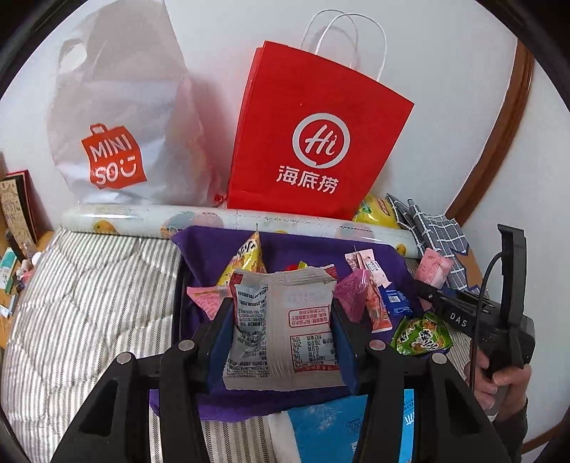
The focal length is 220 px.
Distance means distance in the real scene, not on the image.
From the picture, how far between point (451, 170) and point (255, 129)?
0.56 m

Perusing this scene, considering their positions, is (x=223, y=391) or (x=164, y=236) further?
(x=164, y=236)

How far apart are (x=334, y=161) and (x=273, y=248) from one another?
6.12 inches

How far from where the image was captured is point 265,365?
10.0 cm

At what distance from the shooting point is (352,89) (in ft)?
0.72

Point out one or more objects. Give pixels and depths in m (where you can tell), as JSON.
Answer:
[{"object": "yellow packet", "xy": [246, 260], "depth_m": 0.218}, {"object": "white plastic bag", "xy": [121, 118], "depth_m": 0.160}, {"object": "red paper bag", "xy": [314, 142], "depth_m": 0.275}, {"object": "striped bedding", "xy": [89, 303]}, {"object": "wide silver snack packet", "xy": [285, 321], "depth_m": 0.105}, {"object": "green packet", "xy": [422, 337], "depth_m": 0.202}]

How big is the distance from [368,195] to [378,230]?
0.382 ft

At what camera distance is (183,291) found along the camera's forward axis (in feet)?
0.64

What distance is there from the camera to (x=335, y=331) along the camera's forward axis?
0.10 m

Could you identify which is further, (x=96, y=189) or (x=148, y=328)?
(x=96, y=189)

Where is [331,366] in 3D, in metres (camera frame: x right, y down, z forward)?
(0.025, 0.059, 0.095)

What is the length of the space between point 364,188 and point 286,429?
343 mm

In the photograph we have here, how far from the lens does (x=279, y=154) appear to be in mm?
283

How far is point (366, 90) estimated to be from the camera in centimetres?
21.9

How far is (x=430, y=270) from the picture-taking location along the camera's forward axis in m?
0.21

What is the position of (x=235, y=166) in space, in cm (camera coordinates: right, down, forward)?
(-6.3, -11.3, 28.8)

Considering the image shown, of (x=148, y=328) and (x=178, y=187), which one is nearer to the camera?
(x=148, y=328)

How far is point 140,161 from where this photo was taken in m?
0.21
